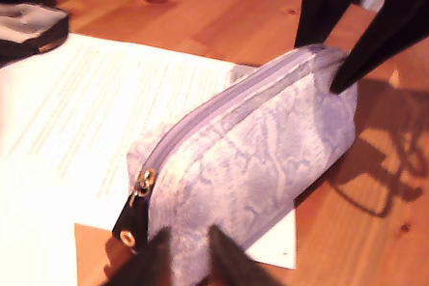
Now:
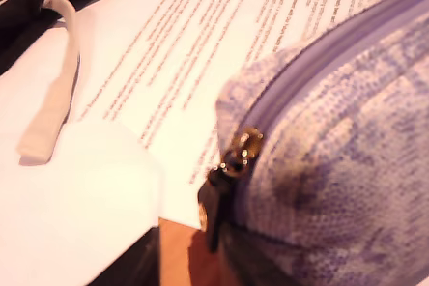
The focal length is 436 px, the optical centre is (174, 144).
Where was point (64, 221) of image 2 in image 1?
[4, 228]
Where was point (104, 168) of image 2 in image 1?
[32, 190]
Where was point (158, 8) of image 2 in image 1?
[64, 72]
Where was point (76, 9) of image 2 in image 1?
out of view
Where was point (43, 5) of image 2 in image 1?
out of view
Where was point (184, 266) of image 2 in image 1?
[94, 251]
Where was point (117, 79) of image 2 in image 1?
[35, 126]
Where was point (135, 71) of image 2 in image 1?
[49, 121]
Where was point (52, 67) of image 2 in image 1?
out of view
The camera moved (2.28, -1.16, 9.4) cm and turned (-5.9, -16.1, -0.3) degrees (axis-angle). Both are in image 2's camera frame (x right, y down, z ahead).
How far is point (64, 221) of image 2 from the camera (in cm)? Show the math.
In image 1: (4, 228)
Lens distortion: small
With the camera's turn undone = (4, 228) rotated by (5.9, 16.1, 0.3) degrees = (135, 178)
Disparity in x = 135 - 64 = 71 px
Pixels from centre = 135 - 174 = -39 px
Depth = (focal length · move right - pixels from centre · move ahead) / disparity = (436 · 2.28 - (-39) · 9.4) / 71 = (994.08 - (-366.6)) / 71 = 1360.68 / 71 = 19.2 cm
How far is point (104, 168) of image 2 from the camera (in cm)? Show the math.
In image 1: (32, 190)
Lens distortion: small
With the camera's turn undone = (32, 190) rotated by (5.9, 16.1, 0.3) degrees = (160, 143)
Disparity in x = 160 - 104 = 56 px
Pixels from centre = 160 - 174 = -14 px
Depth = (focal length · move right - pixels from centre · move ahead) / disparity = (436 · 2.28 - (-14) · 9.4) / 56 = (994.08 - (-131.6)) / 56 = 1125.68 / 56 = 20.1 cm
